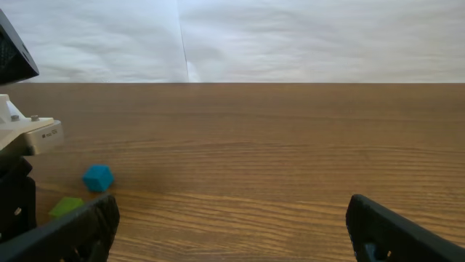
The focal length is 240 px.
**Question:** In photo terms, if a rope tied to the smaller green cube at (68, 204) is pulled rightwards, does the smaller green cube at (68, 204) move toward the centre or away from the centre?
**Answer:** toward the centre

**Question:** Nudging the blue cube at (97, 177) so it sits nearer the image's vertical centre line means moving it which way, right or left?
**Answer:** right

